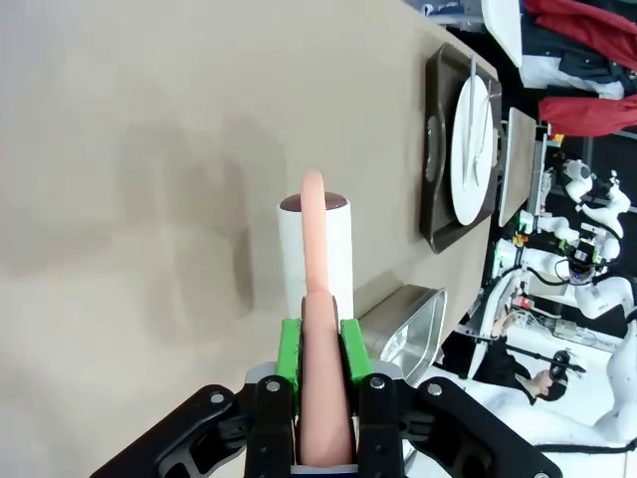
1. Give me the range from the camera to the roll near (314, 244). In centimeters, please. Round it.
16
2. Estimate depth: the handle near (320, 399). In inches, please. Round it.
4
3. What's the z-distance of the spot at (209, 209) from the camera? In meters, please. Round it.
0.21
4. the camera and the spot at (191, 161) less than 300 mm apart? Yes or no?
yes
